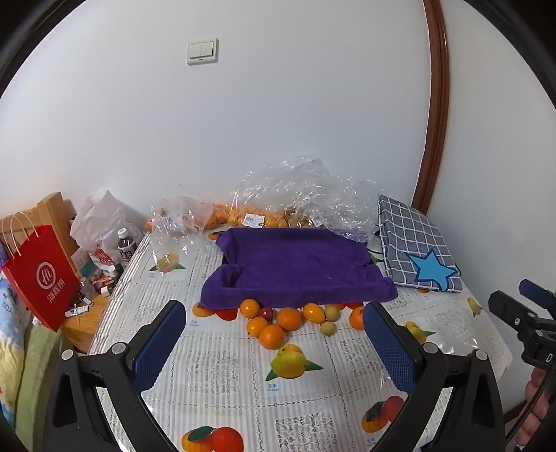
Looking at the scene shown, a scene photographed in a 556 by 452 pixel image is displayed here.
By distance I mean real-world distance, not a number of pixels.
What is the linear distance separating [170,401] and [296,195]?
58.2 centimetres

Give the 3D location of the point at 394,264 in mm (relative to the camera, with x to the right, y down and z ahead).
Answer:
(295, 57, 466)

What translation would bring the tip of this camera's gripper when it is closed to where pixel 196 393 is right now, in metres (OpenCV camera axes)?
(-0.112, 0.182, 0.104)

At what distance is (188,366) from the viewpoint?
0.27 metres

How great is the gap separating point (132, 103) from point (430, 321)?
38.58 inches

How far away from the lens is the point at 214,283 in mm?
375

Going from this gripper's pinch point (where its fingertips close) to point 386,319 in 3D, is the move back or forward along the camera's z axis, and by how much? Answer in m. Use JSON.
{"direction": "back", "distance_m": 0.042}

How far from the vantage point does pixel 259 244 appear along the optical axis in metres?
0.53

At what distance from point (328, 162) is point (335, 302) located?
44.9 centimetres

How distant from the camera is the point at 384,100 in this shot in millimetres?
522

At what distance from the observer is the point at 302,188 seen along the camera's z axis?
2.000 ft

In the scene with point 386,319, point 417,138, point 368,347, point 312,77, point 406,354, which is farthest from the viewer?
point 417,138

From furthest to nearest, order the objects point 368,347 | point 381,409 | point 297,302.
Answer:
point 297,302
point 368,347
point 381,409

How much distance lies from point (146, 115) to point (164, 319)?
670 mm

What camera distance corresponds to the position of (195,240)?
512 mm

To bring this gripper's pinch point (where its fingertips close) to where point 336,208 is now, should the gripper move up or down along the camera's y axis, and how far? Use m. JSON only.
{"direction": "up", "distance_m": 0.126}

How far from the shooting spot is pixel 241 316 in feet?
1.19

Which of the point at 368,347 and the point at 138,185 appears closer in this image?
the point at 368,347

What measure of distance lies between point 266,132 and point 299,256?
0.37m

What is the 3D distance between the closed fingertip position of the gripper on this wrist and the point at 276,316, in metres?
0.23

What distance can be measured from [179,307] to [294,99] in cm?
62.0

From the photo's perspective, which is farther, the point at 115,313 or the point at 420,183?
the point at 420,183

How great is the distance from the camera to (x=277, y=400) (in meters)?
0.24

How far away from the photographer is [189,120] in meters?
0.52

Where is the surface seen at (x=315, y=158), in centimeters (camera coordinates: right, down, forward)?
(12.6, -25.9, 62.9)

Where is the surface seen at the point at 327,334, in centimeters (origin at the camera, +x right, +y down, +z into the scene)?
(8.8, 15.7, 32.8)

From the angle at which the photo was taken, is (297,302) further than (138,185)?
No
